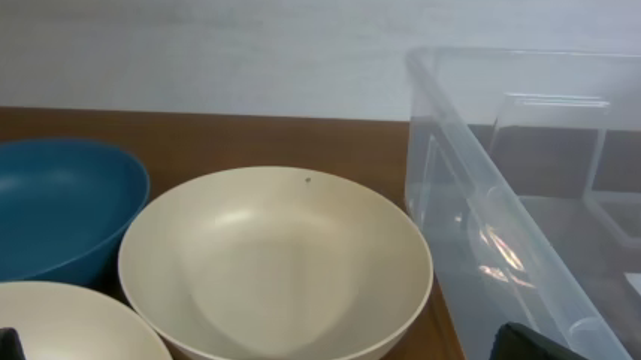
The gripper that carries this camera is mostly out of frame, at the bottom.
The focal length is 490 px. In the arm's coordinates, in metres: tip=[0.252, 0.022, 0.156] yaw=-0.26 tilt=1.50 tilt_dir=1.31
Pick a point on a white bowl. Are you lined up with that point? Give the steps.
White bowl: at (278, 262)
Going straight down, the gripper lands: below the image
Gap right in the image: about 0.014 m
Gap up in the image: about 0.226 m
Image right, in the arm's axes = (cos(yaw), sin(yaw)) = (cos(-0.26), sin(-0.26)) = (0.966, -0.257)
Image up, in the arm's axes = (-sin(yaw), cos(yaw)) = (0.257, 0.966)
Move = gap right * image right + gap up * image up = 0.014 * (0.966, -0.257) + 0.226 * (0.257, 0.966) = (0.072, 0.215) m
Goal = tip + move = (0.252, 0.022) + (0.072, 0.215) = (0.324, 0.237) m
Length of the move = sqrt(0.072^2 + 0.215^2) = 0.227 m
Lined up (within 0.02 m)? 0.227 >= 0.02, so no
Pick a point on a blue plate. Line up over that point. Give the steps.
Blue plate: at (18, 211)
Going straight down, the gripper lands: below the image
Gap right in the image: about -0.215 m
Gap up in the image: about 0.290 m
Image right, in the arm's axes = (cos(yaw), sin(yaw)) = (cos(-0.26), sin(-0.26)) = (0.966, -0.257)
Image up, in the arm's axes = (-sin(yaw), cos(yaw)) = (0.257, 0.966)
Move = gap right * image right + gap up * image up = -0.215 * (0.966, -0.257) + 0.290 * (0.257, 0.966) = (-0.133, 0.335) m
Goal = tip + move = (0.252, 0.022) + (-0.133, 0.335) = (0.119, 0.357) m
Length of the move = sqrt((-0.133)^2 + 0.335^2) = 0.360 m
Lined up to begin with (within 0.02 m)? 0.360 >= 0.02, so no
